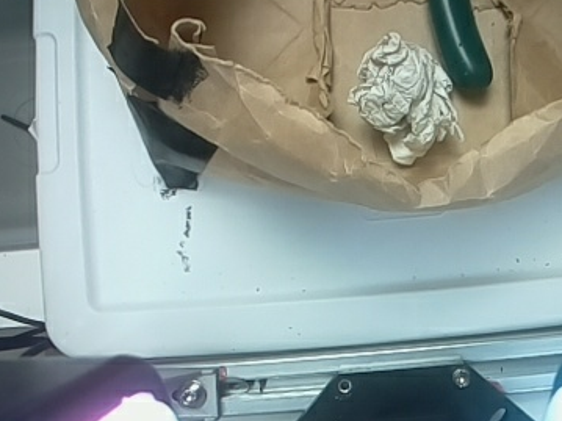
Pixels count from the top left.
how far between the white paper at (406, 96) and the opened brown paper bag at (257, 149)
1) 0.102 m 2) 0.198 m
1
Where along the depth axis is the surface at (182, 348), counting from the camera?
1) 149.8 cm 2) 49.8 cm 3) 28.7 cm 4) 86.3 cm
3
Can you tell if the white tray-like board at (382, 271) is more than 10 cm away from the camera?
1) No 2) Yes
2
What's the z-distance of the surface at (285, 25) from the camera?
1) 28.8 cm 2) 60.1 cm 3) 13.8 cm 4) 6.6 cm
1
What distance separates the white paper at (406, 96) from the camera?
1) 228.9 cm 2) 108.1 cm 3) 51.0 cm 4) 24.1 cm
4
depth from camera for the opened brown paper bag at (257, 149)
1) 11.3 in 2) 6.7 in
2
